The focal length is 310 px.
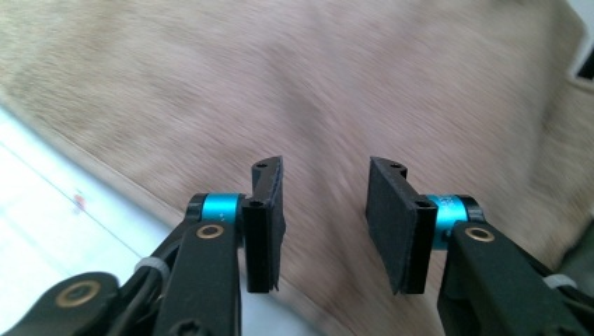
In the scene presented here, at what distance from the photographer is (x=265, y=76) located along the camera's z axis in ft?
0.588

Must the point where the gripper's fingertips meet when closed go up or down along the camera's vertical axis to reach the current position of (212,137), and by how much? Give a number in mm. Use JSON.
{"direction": "up", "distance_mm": 23}

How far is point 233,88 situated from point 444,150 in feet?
0.380

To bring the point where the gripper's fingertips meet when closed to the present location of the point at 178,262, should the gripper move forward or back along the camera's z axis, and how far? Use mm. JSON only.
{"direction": "back", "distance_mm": 52}

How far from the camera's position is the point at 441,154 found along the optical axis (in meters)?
0.138

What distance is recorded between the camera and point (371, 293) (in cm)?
9.9

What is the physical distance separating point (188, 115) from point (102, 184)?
0.052 meters

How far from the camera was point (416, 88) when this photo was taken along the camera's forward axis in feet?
0.551

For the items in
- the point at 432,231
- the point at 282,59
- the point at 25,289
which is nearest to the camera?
the point at 432,231

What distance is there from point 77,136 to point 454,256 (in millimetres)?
169

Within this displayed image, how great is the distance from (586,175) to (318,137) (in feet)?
0.384

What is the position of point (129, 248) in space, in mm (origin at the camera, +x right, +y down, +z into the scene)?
(-68, 32, 122)

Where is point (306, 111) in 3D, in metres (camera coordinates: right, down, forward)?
(0.005, -0.030, 0.159)

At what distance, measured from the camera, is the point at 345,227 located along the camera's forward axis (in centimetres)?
13.0

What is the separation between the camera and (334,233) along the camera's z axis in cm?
12.9

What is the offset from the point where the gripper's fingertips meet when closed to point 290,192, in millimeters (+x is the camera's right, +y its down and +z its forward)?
(-13, 3, 23)

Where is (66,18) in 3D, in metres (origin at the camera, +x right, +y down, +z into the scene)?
(-0.152, -0.099, 0.199)

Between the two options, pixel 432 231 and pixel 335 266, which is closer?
pixel 432 231

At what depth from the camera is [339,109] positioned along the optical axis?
155 millimetres

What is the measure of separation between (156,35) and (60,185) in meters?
0.112

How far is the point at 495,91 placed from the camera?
16.6cm

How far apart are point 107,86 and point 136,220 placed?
88mm

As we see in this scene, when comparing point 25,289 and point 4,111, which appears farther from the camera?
point 4,111

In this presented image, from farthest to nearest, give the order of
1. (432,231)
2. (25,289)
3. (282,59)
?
(282,59) > (25,289) > (432,231)

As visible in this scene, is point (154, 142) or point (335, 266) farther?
point (154, 142)

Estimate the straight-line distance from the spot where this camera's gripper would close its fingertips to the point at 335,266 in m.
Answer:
0.034

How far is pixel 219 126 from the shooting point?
6.22 inches
